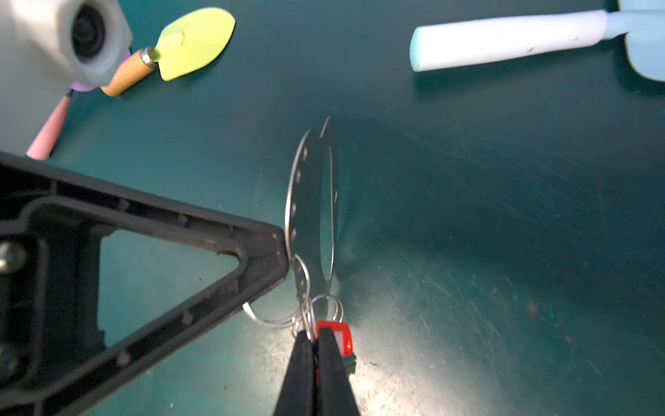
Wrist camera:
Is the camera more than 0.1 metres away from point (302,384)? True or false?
false

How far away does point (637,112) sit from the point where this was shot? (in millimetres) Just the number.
163

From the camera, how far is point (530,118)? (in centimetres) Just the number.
17.9

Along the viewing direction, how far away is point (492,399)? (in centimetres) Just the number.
17.4

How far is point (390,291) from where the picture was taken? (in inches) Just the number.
7.8

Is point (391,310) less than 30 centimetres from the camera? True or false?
true

